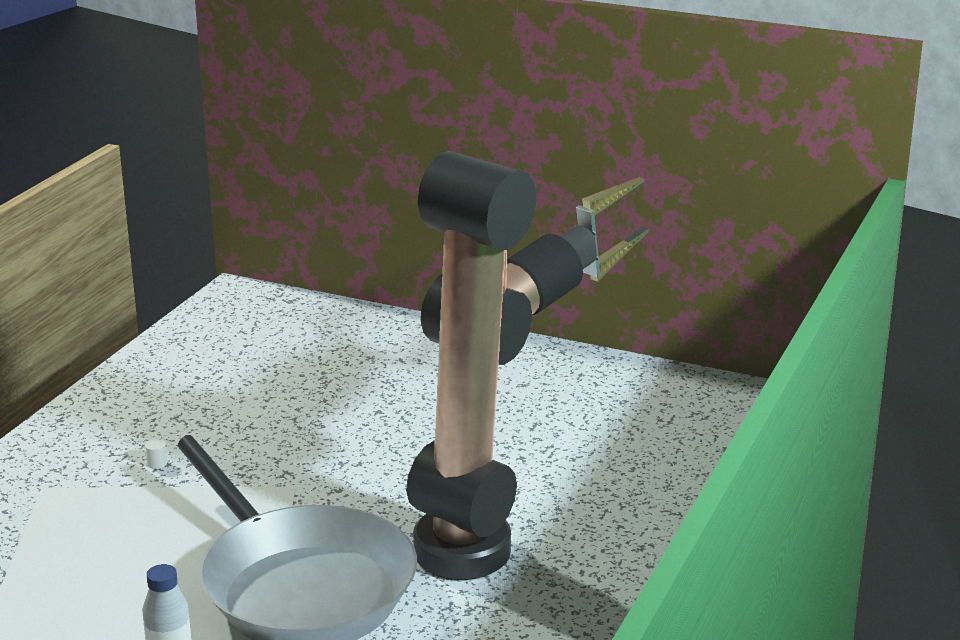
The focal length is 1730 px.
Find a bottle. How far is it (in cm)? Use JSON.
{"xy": [165, 606], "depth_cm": 173.2}
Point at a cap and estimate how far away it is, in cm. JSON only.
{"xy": [156, 453], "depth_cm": 216.9}
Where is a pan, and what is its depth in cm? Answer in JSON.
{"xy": [302, 566], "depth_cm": 197.9}
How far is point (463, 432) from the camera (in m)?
1.905
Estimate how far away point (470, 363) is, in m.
1.873
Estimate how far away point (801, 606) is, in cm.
204.0
